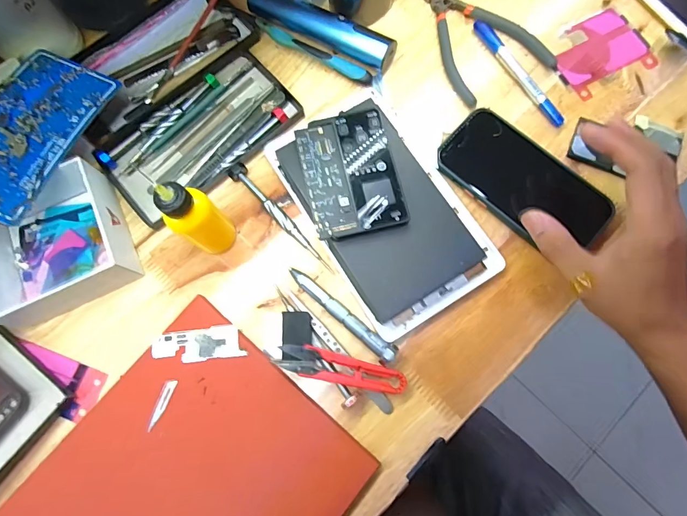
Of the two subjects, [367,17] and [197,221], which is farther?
[367,17]

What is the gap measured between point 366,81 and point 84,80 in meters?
0.25

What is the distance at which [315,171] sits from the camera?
0.32 meters

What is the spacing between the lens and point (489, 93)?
0.37 meters

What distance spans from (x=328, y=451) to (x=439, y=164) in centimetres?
25.2

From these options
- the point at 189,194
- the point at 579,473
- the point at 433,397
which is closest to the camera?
the point at 189,194

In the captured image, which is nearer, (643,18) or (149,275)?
(149,275)

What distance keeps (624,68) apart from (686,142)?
0.290 ft

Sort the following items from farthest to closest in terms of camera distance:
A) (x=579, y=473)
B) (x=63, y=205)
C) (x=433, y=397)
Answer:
1. (x=579, y=473)
2. (x=63, y=205)
3. (x=433, y=397)

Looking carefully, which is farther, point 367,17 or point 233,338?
point 367,17

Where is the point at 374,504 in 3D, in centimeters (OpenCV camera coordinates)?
(2.3, 18.3, 29.5)

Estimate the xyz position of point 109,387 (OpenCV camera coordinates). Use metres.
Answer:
(-0.188, 0.103, 0.314)

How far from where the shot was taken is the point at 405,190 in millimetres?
319

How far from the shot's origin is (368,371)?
307 millimetres

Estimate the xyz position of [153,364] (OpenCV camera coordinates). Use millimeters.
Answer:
(-152, 85, 313)

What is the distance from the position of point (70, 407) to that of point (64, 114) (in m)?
0.24

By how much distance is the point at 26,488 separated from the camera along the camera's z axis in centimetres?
29.2

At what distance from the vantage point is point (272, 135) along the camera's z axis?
35.3 centimetres

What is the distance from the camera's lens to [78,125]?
1.044 ft

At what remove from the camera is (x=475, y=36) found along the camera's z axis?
1.241 ft

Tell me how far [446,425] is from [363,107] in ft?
0.89

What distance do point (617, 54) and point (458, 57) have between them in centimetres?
15.0

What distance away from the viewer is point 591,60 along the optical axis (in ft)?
1.22
